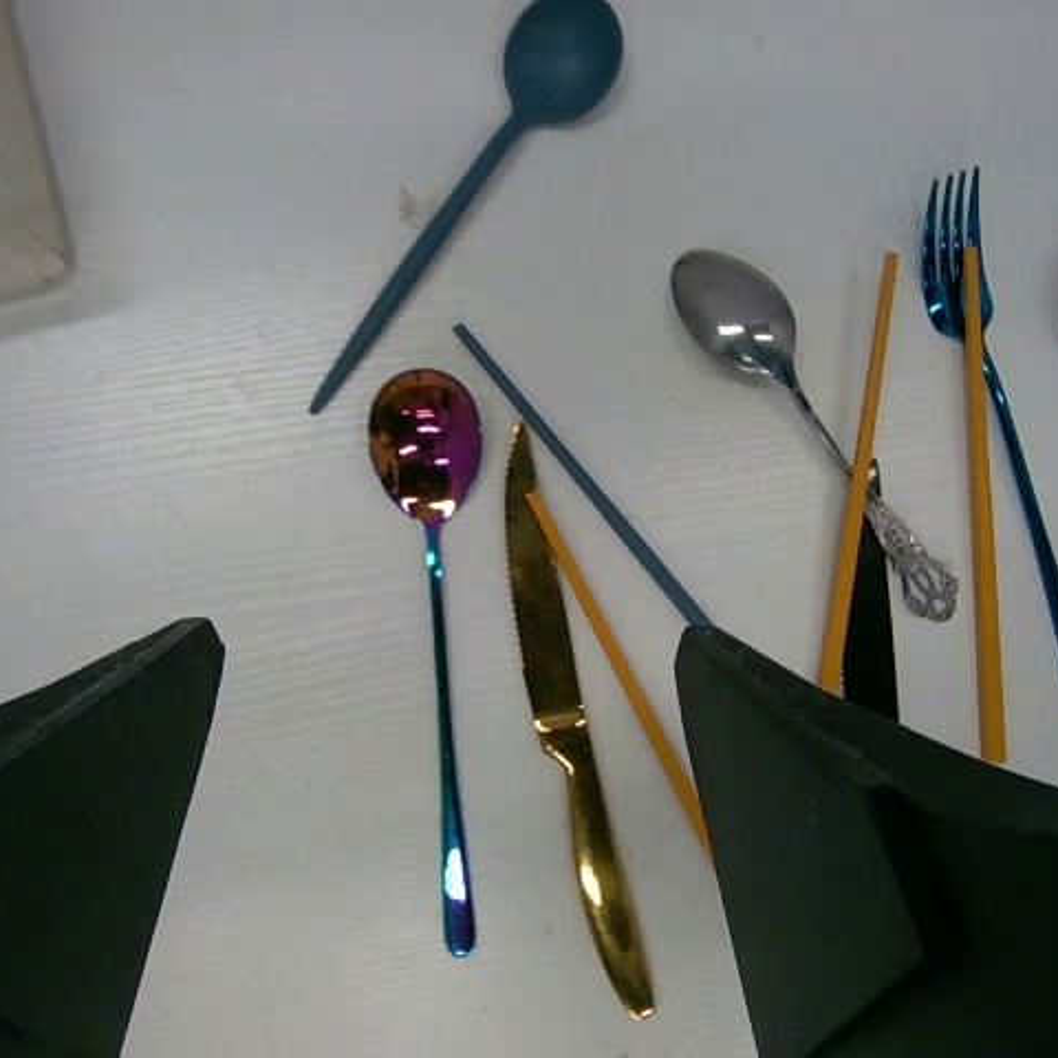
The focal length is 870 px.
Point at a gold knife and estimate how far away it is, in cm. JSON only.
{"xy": [543, 633], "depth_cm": 30.7}
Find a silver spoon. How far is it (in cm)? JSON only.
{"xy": [735, 309], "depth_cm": 29.9}
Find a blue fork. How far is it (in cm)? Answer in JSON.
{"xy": [951, 236], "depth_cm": 31.1}
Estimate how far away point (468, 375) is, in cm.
30.9
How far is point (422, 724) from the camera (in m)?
0.308
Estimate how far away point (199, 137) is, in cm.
30.8
